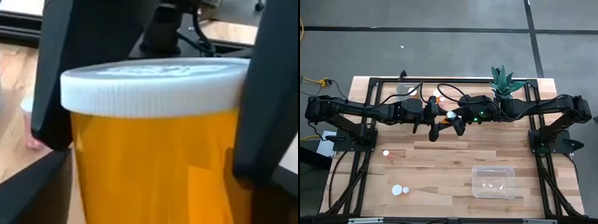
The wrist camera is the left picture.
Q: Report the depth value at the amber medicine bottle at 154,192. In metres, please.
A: About 0.077 m
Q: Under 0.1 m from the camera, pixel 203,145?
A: Yes
